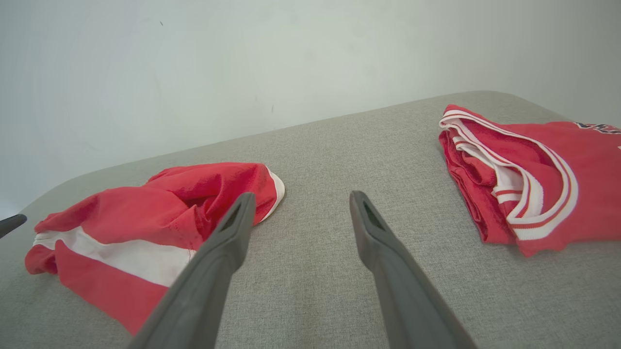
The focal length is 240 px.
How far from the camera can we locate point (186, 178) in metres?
0.25

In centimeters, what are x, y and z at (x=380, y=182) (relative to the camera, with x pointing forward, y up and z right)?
(25.8, 1.0, 7.7)

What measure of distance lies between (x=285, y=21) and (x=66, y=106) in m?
0.64

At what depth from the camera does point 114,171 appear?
0.48m

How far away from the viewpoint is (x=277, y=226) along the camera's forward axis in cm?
24.2

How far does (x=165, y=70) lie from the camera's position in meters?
0.56

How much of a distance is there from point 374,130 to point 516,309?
0.898 feet

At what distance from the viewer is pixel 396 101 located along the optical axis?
23.06 inches

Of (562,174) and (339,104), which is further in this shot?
(339,104)

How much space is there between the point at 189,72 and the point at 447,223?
2.073 ft

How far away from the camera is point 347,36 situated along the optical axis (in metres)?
0.51

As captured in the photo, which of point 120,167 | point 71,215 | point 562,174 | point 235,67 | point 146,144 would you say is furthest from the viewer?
point 146,144

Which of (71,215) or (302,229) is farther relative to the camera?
(71,215)

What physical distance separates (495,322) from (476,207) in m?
0.09

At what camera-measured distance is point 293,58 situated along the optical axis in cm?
54.1

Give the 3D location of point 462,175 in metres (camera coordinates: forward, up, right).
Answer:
(0.224, 0.016, 0.146)

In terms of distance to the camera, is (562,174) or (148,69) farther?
(148,69)

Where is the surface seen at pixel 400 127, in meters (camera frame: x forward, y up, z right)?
(0.350, 0.096, 0.133)

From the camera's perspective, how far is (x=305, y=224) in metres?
0.24

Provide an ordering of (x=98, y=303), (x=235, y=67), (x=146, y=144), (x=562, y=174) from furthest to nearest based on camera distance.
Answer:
(x=146, y=144) > (x=235, y=67) > (x=98, y=303) > (x=562, y=174)

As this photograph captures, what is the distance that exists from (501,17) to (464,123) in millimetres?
444

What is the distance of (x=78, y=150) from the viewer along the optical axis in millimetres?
688

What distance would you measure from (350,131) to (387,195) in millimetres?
165
